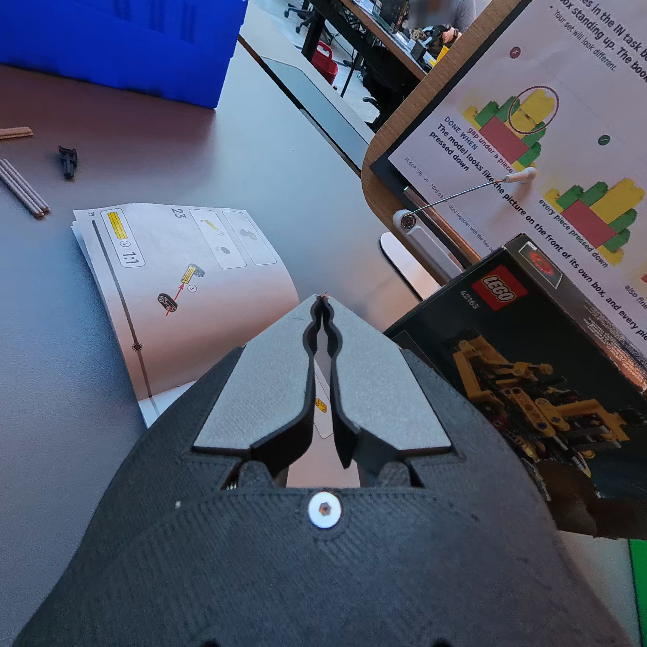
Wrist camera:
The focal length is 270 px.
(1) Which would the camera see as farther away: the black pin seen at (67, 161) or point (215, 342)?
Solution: black pin seen at (67, 161)
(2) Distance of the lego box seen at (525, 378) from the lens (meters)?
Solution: 0.159
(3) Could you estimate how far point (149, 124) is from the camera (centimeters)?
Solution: 23.7
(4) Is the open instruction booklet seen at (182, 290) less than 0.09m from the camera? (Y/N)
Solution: N.
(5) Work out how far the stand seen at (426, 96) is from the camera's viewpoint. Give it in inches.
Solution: 8.4
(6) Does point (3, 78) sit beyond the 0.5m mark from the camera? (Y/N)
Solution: N.
